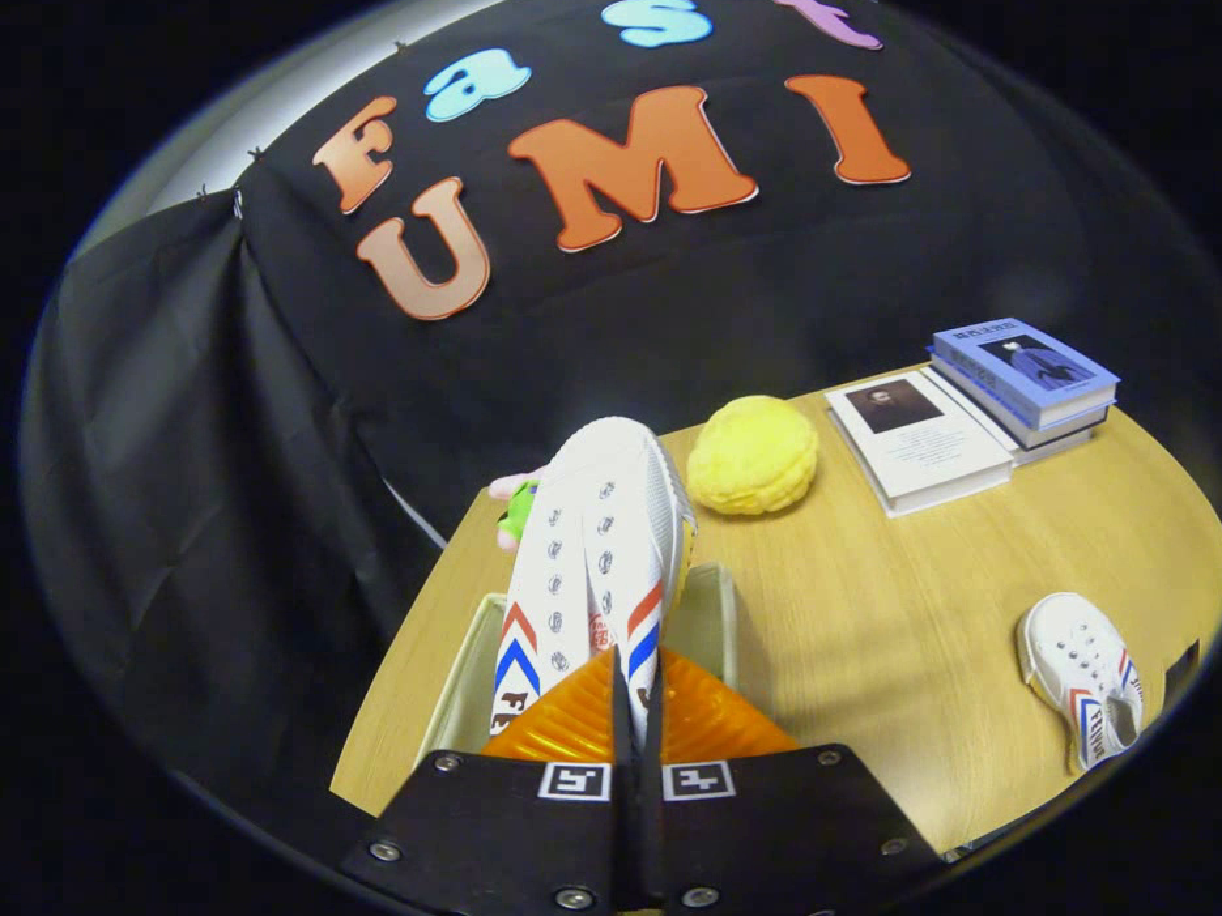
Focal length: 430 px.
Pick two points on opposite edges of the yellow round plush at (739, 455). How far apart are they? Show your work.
Real size ≈ 13.9 cm
Edge pixels: (690, 455), (816, 455)
Size in pixels = 816 - 690 = 126 px
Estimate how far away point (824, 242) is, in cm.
56.4
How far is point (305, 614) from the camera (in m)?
0.683
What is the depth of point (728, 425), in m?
0.469
